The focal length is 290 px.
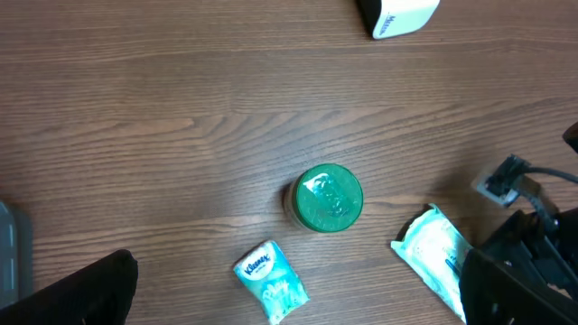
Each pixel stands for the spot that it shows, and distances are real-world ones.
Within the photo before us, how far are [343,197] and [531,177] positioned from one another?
0.320 meters

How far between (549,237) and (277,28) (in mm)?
383

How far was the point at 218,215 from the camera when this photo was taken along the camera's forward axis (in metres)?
0.337

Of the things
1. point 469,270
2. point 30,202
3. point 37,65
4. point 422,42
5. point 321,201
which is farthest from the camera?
point 422,42

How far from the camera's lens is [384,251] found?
1.173 ft

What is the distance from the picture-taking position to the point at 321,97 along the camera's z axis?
0.386 meters

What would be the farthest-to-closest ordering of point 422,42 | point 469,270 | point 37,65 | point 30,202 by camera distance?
1. point 422,42
2. point 37,65
3. point 30,202
4. point 469,270

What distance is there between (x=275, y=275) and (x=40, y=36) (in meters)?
0.393

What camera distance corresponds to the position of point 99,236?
1.033ft

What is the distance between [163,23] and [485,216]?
490 millimetres

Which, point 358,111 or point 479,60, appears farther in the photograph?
point 479,60

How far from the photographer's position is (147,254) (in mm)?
318

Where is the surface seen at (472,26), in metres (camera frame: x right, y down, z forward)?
(0.281, -0.210, 0.446)

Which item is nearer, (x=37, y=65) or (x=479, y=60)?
(x=37, y=65)

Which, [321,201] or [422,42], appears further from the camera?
[422,42]

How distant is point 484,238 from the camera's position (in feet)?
1.247

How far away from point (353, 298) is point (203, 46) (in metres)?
0.361

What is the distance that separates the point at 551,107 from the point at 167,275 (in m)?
0.578

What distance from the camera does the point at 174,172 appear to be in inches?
13.36

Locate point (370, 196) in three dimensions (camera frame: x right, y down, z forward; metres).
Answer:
(0.101, 0.042, 0.369)

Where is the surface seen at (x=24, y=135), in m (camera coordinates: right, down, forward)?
(-0.295, -0.030, 0.324)

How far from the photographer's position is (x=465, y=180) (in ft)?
1.288

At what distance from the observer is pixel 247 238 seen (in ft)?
1.105
